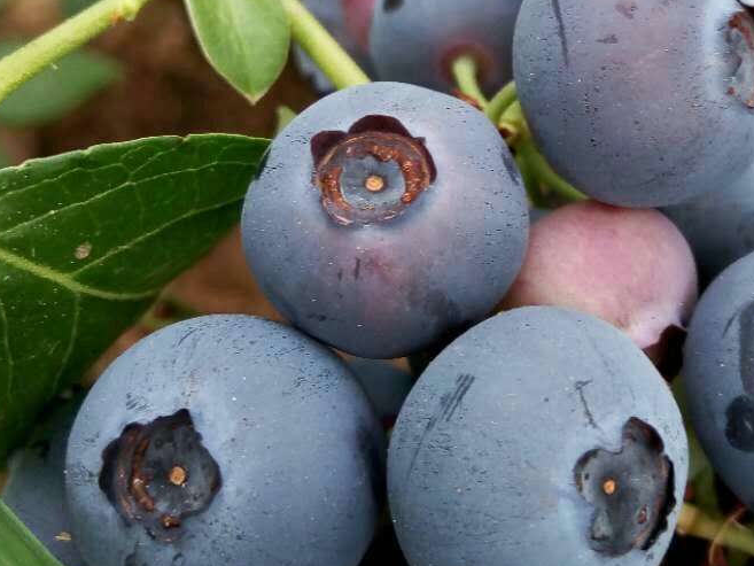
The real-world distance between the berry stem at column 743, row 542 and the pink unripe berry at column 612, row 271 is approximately 19 mm.
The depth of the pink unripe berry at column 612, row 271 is 93 mm.
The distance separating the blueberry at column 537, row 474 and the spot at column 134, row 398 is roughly 21 mm.
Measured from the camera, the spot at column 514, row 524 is 80 mm away.
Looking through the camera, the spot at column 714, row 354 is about 91 mm away.
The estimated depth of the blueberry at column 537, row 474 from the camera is 81 mm.
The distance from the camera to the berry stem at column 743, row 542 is 98 mm.
